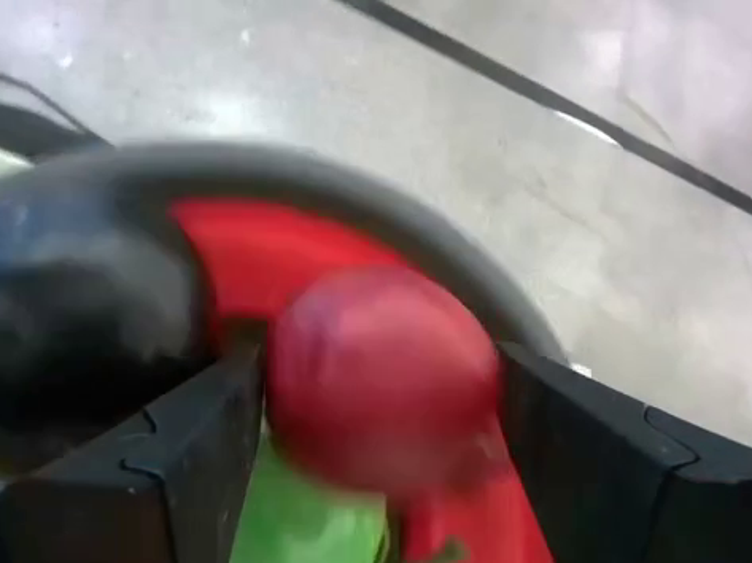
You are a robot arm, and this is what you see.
To crop the round red fruit at (383, 382) out of the photo while keeping the green fruit at (312, 509), which edge should you trim from: bottom or top?
top
With image rows numbered from the top starting at zero, is the row number of the green fruit at (312, 509) smaller than that of the round red fruit at (383, 382)?
no
